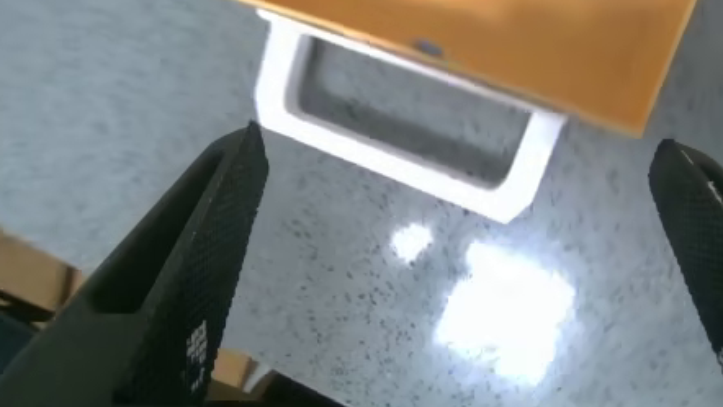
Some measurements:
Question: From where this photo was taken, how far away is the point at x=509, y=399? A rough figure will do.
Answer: 0.29 metres.

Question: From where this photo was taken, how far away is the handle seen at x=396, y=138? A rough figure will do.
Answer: 0.29 metres.

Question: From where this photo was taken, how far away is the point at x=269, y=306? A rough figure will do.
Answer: 0.33 metres.

